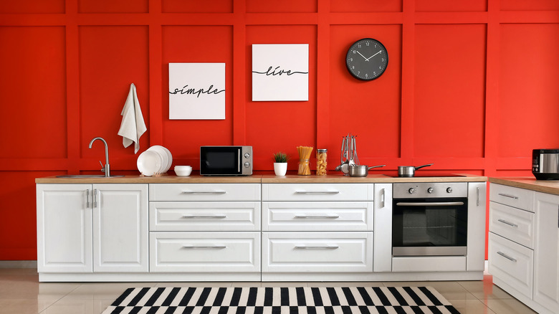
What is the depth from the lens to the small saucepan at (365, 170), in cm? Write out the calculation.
Opposite edges: (348, 165), (385, 166)
Real size across the view ≈ 29.8 cm
Size in the image = √((385 − 348)² + (166 − 165)²) = 37 px
Focal length ≈ 370 px
Depth = focal length × real size / size in the image = 370 × 29.8 / 37 = 298.0 cm
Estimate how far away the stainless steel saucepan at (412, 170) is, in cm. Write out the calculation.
Opposite edges: (397, 167), (432, 165)
Real size across the view ≈ 29.3 cm
Size in the image = √((432 − 397)² + (167 − 165)²) = 35 px
Depth = focal length × real size / size in the image = 370 × 29.3 / 35 = 309.7 cm
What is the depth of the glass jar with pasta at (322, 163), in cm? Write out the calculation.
Opposite edges: (321, 148), (321, 175)
Real size across the view ≈ 23.3 cm
Size in the image = 175 − 148 = 27 px
Depth = focal length × real size / size in the image = 370 × 23.3 / 27 = 319.3 cm
